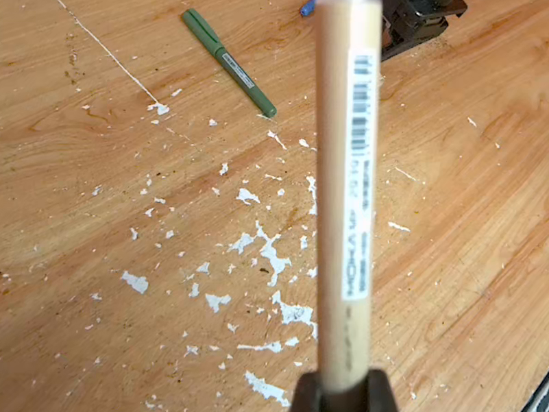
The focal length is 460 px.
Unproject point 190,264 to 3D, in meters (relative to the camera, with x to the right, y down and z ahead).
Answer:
(-0.056, 0.036, 0.353)

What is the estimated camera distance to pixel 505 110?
455mm

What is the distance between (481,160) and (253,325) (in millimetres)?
255

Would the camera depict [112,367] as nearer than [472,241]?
Yes

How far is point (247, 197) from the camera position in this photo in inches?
14.95

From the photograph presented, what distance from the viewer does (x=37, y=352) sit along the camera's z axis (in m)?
0.321

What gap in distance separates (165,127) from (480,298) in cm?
29.0

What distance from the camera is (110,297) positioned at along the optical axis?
339 millimetres

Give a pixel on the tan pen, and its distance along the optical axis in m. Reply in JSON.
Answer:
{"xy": [346, 164], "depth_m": 0.078}

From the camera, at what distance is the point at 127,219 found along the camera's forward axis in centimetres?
36.3

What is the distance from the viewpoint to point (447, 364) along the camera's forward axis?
1.110 feet

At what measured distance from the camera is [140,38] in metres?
0.440

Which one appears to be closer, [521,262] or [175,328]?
[175,328]

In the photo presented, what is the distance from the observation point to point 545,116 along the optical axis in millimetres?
458

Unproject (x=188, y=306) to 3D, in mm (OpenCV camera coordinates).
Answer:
(-55, 61, 340)

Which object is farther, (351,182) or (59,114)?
(59,114)

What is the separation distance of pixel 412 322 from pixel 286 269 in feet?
0.334

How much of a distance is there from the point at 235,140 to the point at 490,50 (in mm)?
321
